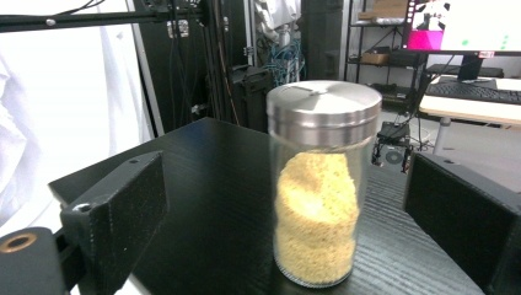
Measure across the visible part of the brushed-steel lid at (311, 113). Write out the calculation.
True size: about 4.5 cm
Edge pixels: (268, 113), (379, 113)
Apparent size = 379 - 268 = 111 px
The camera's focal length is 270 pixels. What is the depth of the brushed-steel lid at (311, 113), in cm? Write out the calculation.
Distance from the camera = focal length * true size / apparent size = 270 * 4.5 / 111 = 10.9 cm
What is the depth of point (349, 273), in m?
0.150
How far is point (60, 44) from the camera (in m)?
1.345
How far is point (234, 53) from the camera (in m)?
2.268
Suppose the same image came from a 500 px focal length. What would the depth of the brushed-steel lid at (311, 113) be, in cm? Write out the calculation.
Distance from the camera = focal length * true size / apparent size = 500 * 4.5 / 111 = 20.3 cm
